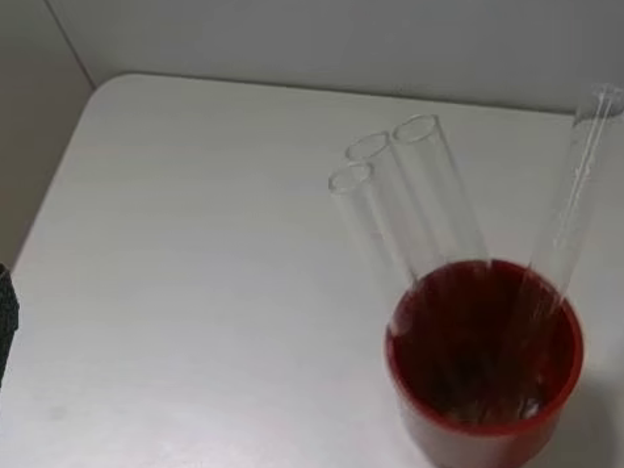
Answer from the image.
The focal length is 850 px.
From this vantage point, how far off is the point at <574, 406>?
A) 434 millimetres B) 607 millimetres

A

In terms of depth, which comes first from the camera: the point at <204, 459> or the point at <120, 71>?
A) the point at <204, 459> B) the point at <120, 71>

A

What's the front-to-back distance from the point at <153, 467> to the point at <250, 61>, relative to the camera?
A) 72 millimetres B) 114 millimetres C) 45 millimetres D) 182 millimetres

B

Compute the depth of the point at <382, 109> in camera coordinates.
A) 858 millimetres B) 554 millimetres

B

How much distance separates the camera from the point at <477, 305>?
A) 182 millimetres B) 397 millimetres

B

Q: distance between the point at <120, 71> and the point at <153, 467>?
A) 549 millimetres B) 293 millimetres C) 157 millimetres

B

